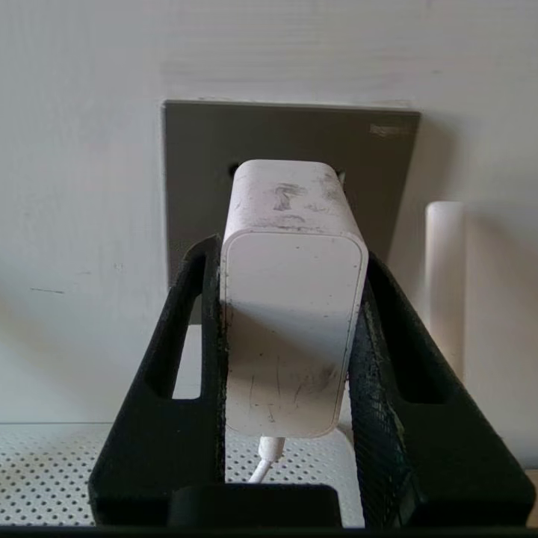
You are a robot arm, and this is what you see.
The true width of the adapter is 2.9 cm.
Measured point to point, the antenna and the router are 21.1 cm apart.
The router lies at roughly 22.1 cm from the camera.
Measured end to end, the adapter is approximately 6.9 cm.
